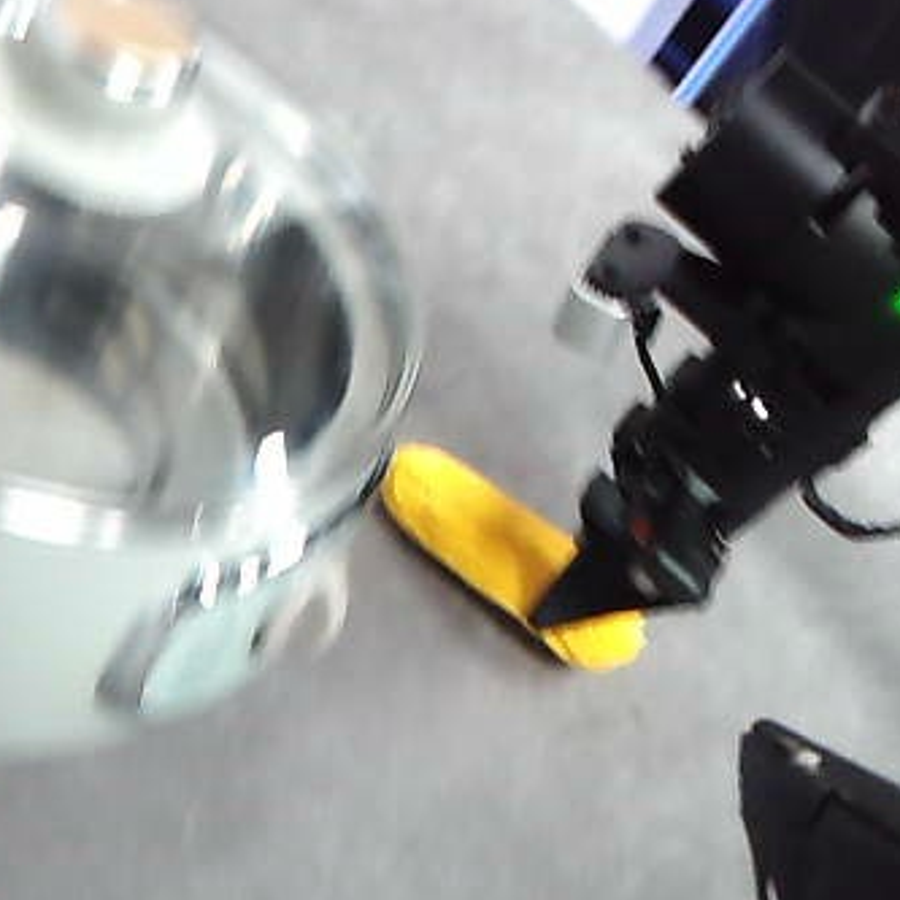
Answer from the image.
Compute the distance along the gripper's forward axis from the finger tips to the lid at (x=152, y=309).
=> About 0.349 m along the axis.
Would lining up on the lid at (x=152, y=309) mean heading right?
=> no
